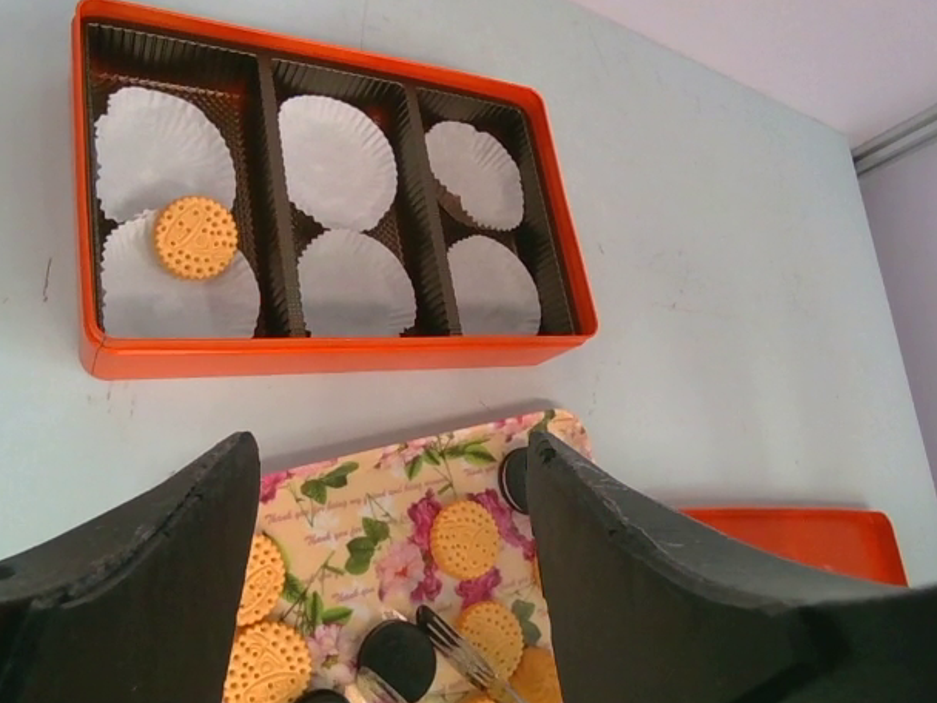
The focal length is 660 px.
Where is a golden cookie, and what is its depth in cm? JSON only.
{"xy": [196, 238], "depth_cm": 37.7}
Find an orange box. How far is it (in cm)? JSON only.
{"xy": [433, 88], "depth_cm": 46.9}
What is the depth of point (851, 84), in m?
0.755
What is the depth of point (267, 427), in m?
0.389
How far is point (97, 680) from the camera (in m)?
0.069
